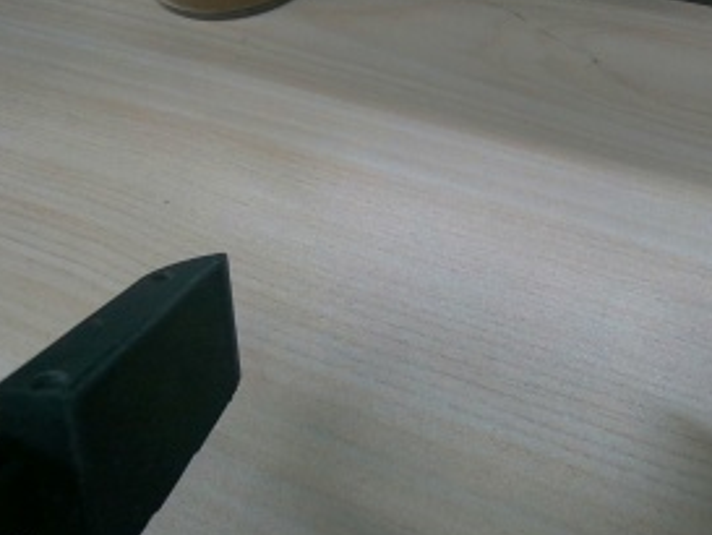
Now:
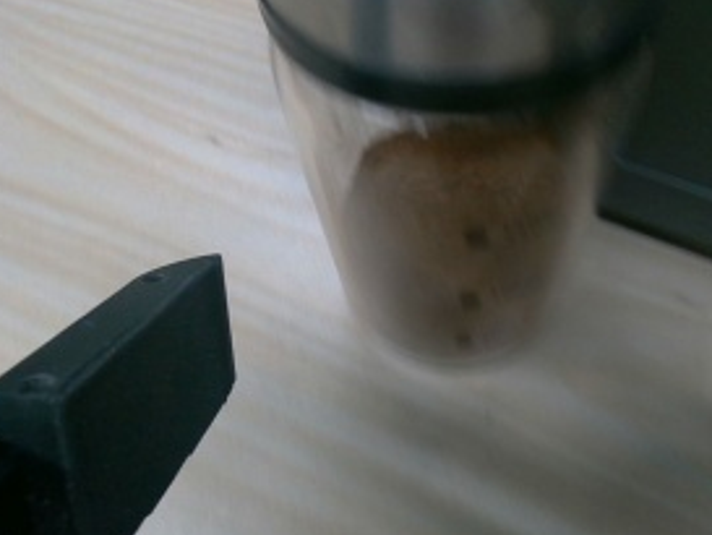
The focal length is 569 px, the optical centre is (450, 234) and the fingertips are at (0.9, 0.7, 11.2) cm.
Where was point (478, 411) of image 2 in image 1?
[236, 37]
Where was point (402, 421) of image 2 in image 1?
[169, 45]
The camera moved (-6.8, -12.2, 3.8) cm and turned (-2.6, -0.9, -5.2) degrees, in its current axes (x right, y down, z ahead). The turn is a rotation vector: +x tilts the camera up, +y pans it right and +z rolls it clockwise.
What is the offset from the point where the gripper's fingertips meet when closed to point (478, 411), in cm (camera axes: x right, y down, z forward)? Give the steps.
In image 1: (236, 37)
Lens distortion: small
With the camera's turn undone = (236, 37) rotated by (2.6, 0.9, 5.2) degrees = (263, -10)
Disparity in y = -10 - 411 = -421 px
Pixels from centre = -10 - 234 = -244 px
Depth = (focal length * move down - pixels from centre * move ahead) / disparity = (569 * (-12.2) - (-244) * 3.8) / (-421) = (-6941.8 - (-927.2)) / (-421) = -6014.6 / (-421) = 14.3 cm
Right of the camera = (x - centre x) * depth / focal length = (478 - 450) * 14.3 / 569 = 0.7 cm
Down from the camera = (y - centre y) * depth / focal length = (411 - 234) * 14.3 / 569 = 4.4 cm
Offset = (right, down, depth) - fingertips = (0.7, 4.4, 14.3) - (0.9, 0.7, 11.2) = (-0.2, 3.7, 3.1) cm
If I closed now, would that point be between the fingertips? no
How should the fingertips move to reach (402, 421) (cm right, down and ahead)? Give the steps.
In image 1: (169, 45)
Lens distortion: small
With the camera's turn undone = (169, 45) rotated by (2.6, 0.9, 5.2) degrees = (195, -7)
Disparity in y = -7 - 421 = -428 px
Pixels from centre = -7 - 234 = -241 px
Depth = (focal length * move down - pixels from centre * move ahead) / disparity = (569 * (-12.2) - (-241) * 3.8) / (-428) = (-6941.8 - (-915.8)) / (-428) = -6026 / (-428) = 14.1 cm
Right of the camera = (x - centre x) * depth / focal length = (402 - 450) * 14.1 / 569 = -1.2 cm
Down from the camera = (y - centre y) * depth / focal length = (421 - 234) * 14.1 / 569 = 4.6 cm
Offset = (right, down, depth) - fingertips = (-1.2, 4.6, 14.1) - (0.9, 0.7, 11.2) = (-2.1, 3.9, 2.9) cm
If I closed now, would that point be between the fingertips? no
